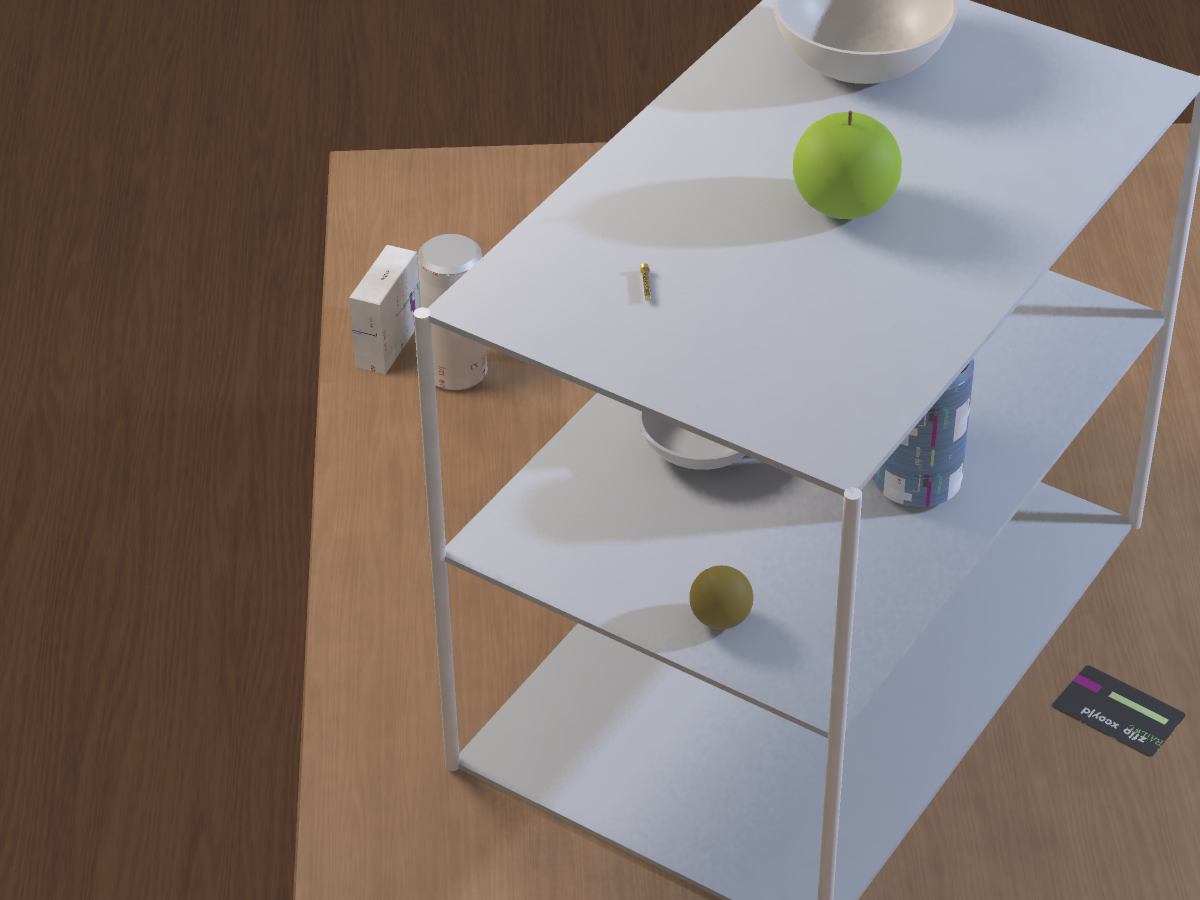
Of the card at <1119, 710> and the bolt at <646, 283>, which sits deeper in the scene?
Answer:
the card
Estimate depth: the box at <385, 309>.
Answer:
2.39 meters
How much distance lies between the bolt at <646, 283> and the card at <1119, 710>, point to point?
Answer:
0.57 meters
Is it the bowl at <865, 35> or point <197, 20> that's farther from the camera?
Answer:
point <197, 20>
